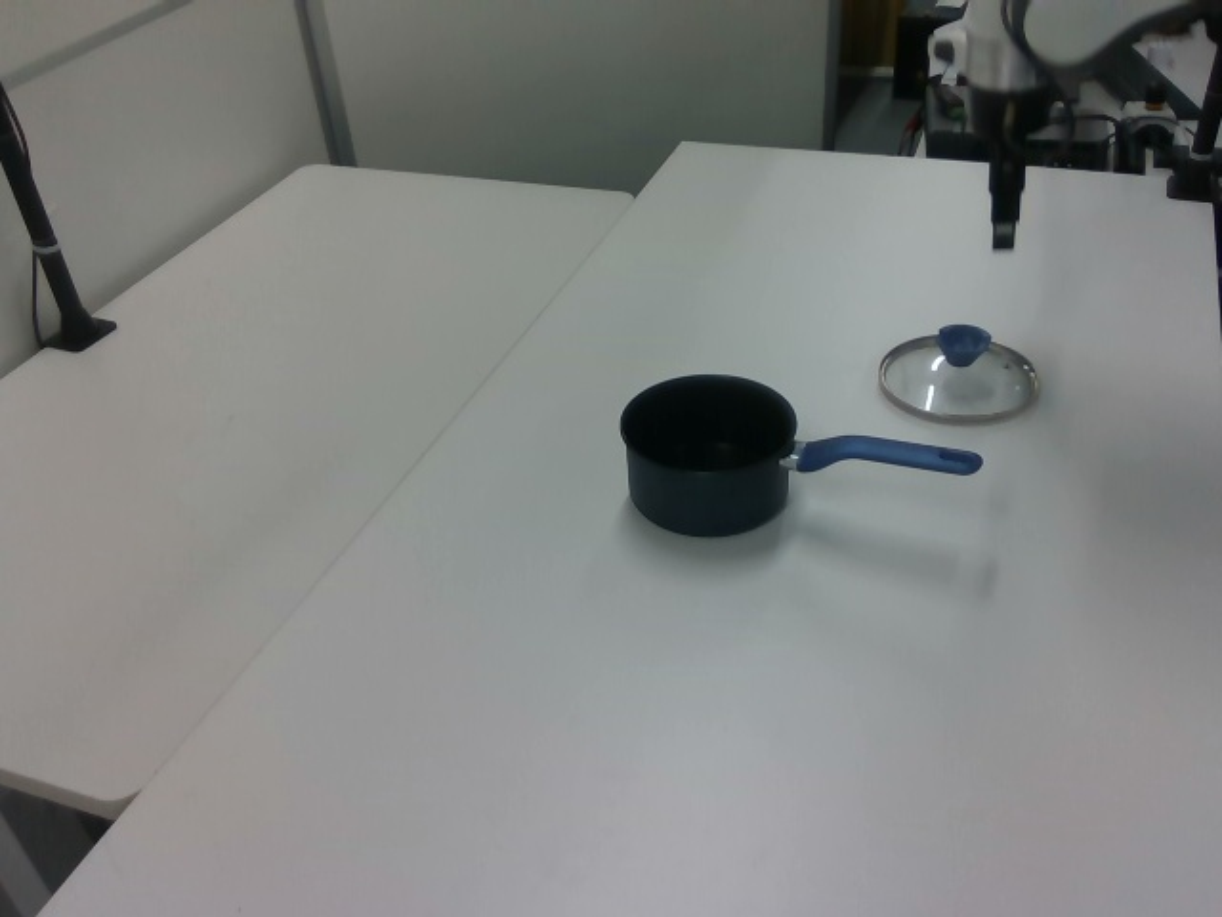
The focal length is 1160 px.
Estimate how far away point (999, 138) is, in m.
1.140
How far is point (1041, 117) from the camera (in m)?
1.129
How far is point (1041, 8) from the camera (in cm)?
94.6
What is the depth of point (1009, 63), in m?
1.082
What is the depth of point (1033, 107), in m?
1.117
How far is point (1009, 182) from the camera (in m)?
1.133
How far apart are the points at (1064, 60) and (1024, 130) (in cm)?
17.1
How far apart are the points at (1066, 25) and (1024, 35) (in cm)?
4.0
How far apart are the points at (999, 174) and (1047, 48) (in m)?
0.182
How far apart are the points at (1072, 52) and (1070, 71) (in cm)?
2.7
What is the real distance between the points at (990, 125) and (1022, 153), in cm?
5.3
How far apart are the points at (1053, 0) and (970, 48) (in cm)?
16.6
